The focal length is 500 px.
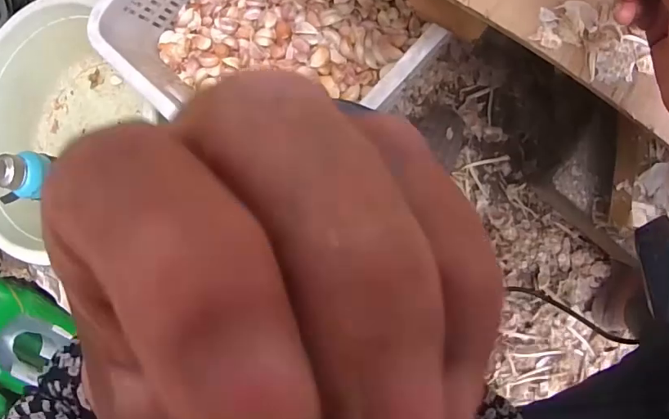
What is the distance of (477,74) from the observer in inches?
31.14

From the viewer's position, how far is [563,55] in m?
0.36

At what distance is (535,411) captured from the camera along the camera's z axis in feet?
1.37

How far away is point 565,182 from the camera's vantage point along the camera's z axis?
58.7cm

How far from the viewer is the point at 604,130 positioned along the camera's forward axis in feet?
1.85

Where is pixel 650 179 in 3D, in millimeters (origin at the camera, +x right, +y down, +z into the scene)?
(363, -23, 493)

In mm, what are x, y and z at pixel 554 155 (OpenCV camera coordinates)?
(355, -78, 750)

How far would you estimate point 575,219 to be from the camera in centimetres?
74.5

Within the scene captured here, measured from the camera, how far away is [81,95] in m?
0.95

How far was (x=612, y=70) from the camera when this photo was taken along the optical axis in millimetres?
353

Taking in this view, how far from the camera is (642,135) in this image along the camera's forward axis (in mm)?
493
